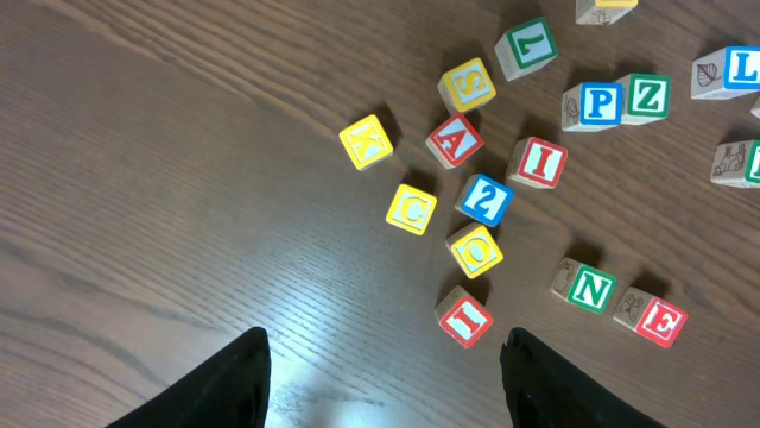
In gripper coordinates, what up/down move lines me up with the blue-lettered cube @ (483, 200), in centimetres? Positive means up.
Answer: -4.1
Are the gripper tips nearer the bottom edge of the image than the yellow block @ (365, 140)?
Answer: Yes.
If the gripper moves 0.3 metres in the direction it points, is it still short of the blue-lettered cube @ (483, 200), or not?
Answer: No.
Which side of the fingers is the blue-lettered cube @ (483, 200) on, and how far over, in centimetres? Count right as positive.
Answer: 7.3
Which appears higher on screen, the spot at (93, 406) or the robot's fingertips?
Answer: The robot's fingertips.
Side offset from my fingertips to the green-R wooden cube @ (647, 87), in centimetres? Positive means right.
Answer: 18.8
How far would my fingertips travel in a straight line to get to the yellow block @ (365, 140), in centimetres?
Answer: 20.0
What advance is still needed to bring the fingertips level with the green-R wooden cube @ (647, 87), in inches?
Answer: 8.4
